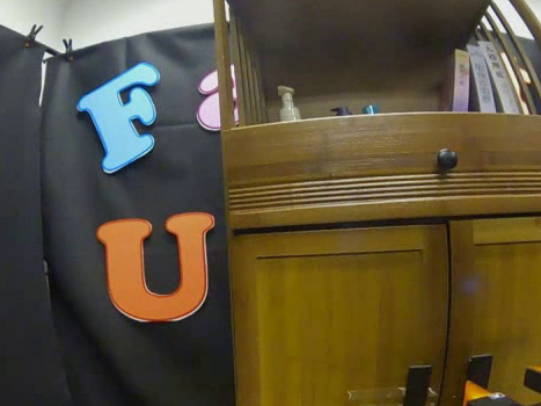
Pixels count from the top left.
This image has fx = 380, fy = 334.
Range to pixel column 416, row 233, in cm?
Pixel column 416, row 233 sits about 42.8 cm away.

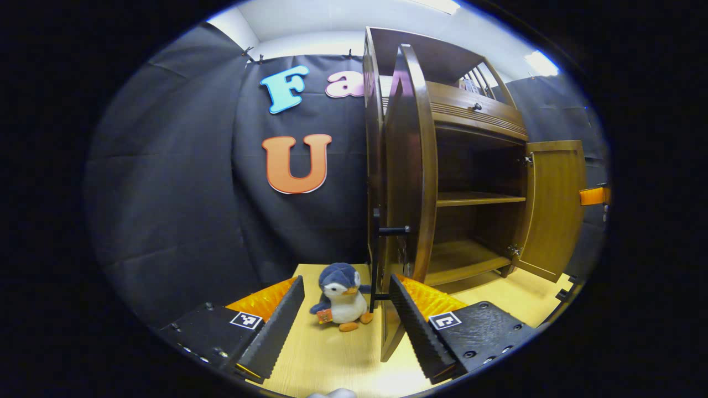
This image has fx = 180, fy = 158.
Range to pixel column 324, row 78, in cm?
Pixel column 324, row 78 sits about 65.8 cm away.

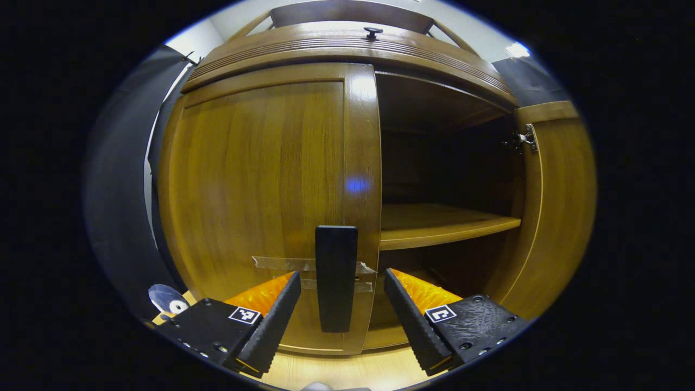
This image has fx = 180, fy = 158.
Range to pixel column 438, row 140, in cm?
Pixel column 438, row 140 sits about 40.9 cm away.

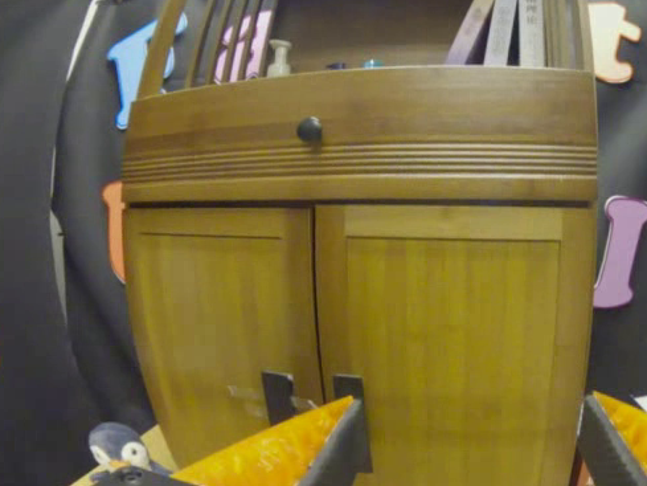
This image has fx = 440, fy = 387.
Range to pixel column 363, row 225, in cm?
Pixel column 363, row 225 sits about 41.3 cm away.

